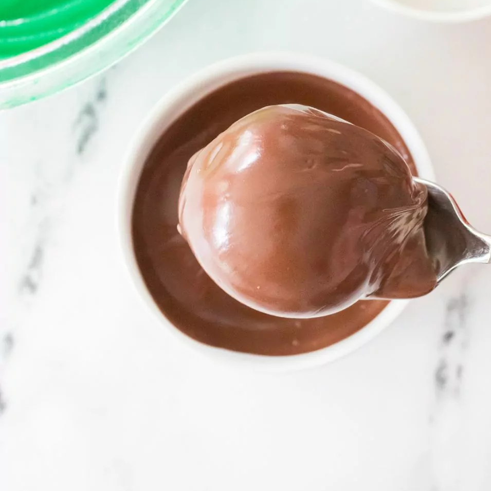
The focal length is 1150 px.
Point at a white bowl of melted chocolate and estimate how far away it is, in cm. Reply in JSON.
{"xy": [268, 200], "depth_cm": 27.2}
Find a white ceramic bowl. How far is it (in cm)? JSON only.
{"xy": [183, 105], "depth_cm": 32.8}
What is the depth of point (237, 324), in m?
0.330
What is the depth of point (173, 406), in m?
0.350
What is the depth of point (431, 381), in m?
0.352
